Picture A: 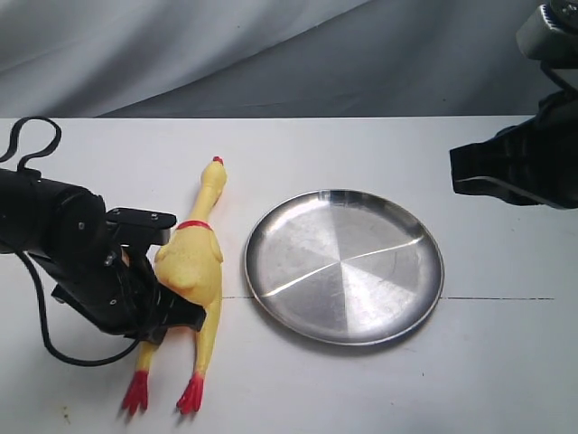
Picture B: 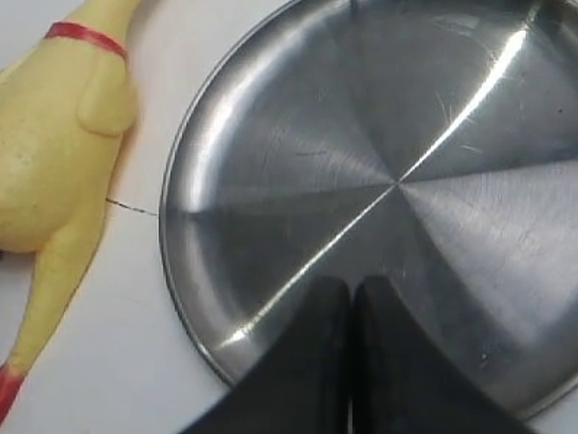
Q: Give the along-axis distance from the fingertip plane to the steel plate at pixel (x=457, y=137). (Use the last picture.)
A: 27.0 centimetres
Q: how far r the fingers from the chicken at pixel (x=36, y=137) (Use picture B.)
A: 30.9 centimetres
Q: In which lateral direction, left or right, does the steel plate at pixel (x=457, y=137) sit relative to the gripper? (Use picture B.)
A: right
